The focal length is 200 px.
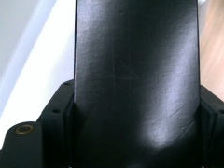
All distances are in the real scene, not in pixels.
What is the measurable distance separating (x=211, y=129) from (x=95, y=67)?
0.176 ft

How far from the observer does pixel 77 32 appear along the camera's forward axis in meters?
0.091

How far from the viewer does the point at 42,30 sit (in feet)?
0.869

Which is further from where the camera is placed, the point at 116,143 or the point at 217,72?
the point at 217,72

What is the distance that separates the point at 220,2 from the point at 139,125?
21.9cm

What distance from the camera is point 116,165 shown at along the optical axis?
0.270 feet

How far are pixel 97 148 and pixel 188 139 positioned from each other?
38mm

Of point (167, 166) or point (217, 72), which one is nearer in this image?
point (167, 166)

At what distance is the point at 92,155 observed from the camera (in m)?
0.083

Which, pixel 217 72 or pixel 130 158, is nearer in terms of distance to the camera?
pixel 130 158

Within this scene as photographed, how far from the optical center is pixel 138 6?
92mm

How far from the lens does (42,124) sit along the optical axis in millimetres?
77

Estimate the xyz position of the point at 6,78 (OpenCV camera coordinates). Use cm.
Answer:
(-13.8, -0.6, 26.7)

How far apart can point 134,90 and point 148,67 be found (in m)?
0.012

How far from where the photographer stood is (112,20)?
0.091 m

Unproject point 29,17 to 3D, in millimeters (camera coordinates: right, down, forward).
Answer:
(-105, -85, 265)

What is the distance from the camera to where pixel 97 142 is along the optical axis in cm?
8.4
